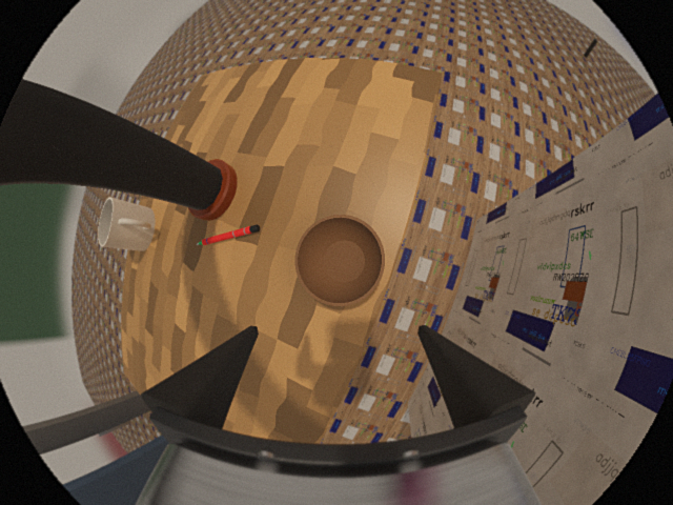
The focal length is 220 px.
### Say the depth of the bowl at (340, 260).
23 centimetres, roughly.

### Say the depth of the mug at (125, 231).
26 centimetres, roughly.

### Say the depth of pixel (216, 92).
32 centimetres, roughly.

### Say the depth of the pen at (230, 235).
26 centimetres, roughly.

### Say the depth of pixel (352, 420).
82 centimetres, roughly.

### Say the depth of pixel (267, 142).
27 centimetres, roughly.

